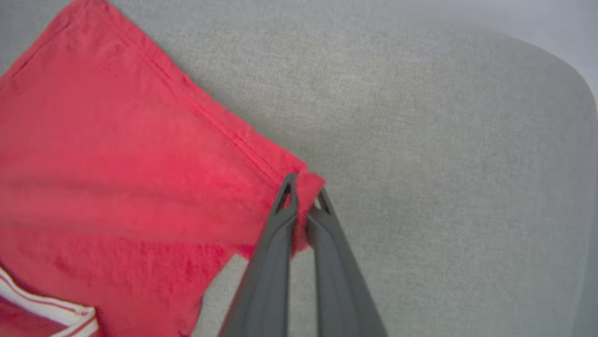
Question: What is the depth separation between the T-shirt at 116,163 and the spot at 530,125, the farther of the two?
Answer: Approx. 3.4 cm

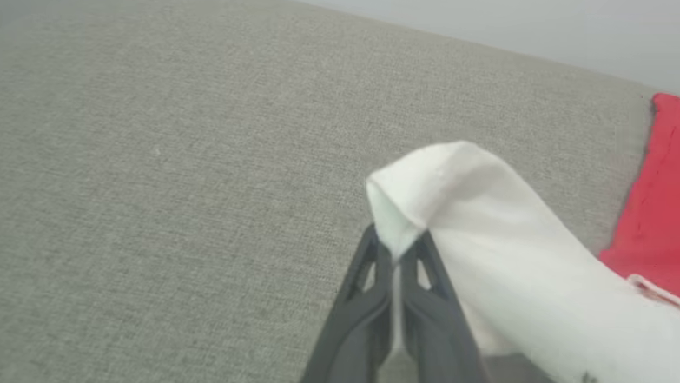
Question: What is the depth separation between the spot at 245,325 and the spot at 15,5, the farther of the two?
Answer: Approx. 42.8 cm

